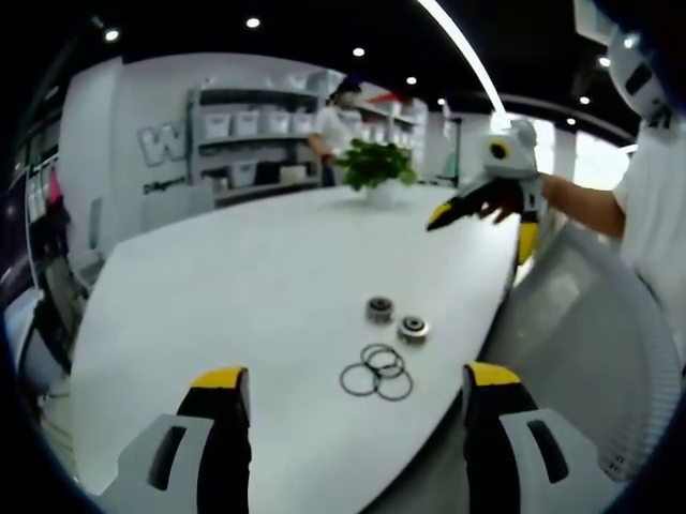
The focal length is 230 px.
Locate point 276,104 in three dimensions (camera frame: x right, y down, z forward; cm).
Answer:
(-91.6, -196.4, 220.2)

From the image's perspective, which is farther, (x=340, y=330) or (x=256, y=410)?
(x=340, y=330)

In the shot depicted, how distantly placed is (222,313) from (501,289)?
1.671 feet

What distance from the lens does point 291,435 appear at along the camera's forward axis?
0.162 metres

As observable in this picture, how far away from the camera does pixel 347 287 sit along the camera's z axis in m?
0.396

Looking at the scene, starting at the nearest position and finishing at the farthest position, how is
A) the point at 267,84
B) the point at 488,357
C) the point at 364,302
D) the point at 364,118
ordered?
the point at 488,357, the point at 364,302, the point at 267,84, the point at 364,118

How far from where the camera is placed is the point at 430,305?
34.7cm

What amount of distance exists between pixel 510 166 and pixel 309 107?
307.0cm

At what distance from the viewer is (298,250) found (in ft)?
1.778

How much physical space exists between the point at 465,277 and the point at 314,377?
0.354 meters

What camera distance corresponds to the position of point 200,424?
5.3 cm

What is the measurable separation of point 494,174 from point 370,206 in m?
0.755

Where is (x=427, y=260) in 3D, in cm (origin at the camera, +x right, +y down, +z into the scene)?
(17.3, -0.7, 49.7)

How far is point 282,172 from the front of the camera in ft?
7.625

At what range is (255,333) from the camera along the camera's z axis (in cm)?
28.4

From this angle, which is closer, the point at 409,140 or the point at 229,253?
the point at 229,253

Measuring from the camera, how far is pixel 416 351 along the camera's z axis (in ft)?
0.860
